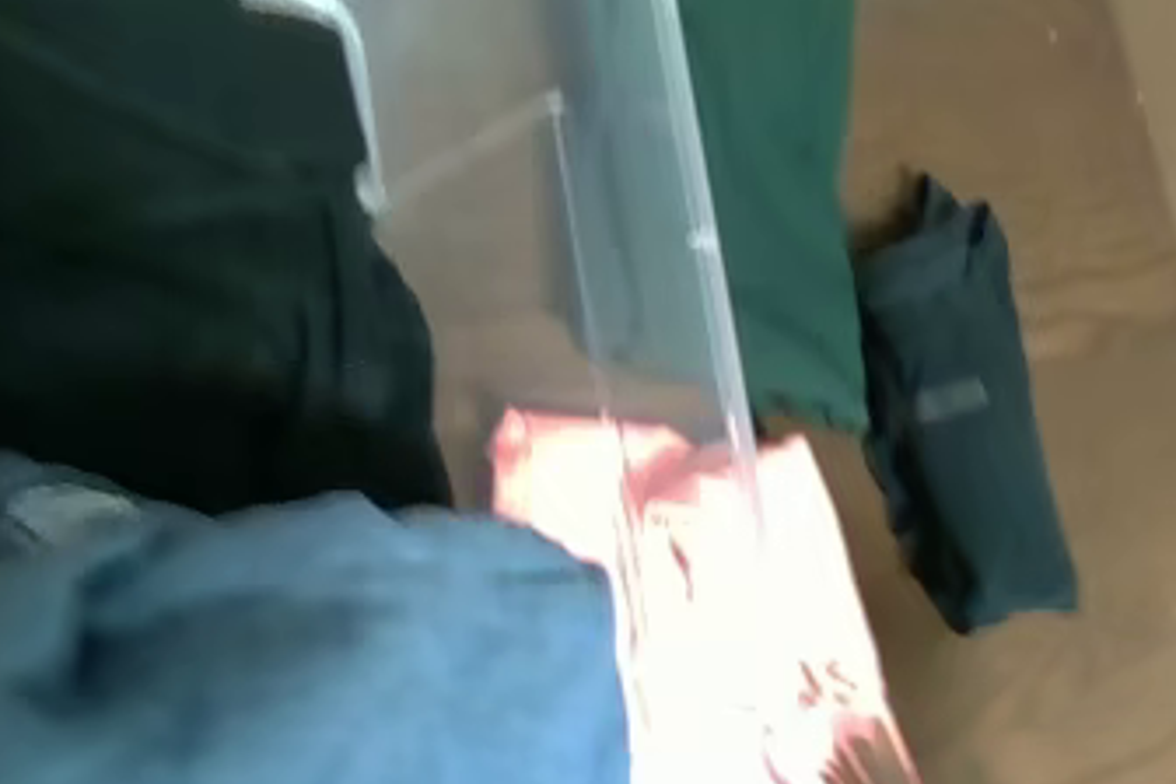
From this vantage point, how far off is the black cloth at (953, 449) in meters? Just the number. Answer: 0.497
